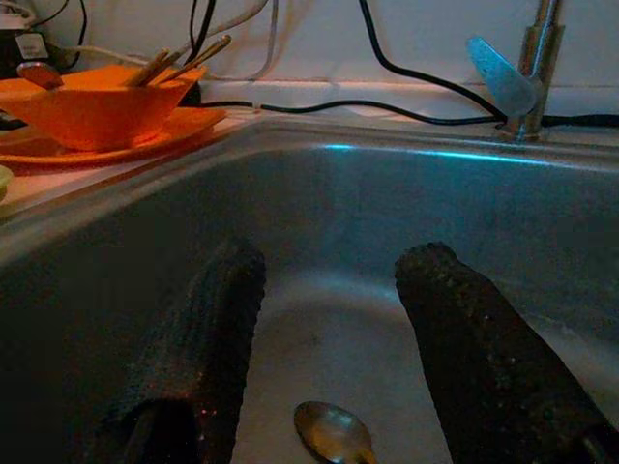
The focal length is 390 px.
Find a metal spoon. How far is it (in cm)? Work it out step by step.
Pixel: (335, 431)
Endpoints: (297, 432), (369, 432)
Size in pixels = 369 − 297 = 72 px
Actual size ≈ 5.6 cm
Depth = focal length × actual size ÷ size in pixels = 390 × 5.6 ÷ 72 = 30.3 cm
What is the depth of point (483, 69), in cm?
30.5
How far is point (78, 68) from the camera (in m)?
0.626
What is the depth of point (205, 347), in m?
0.063
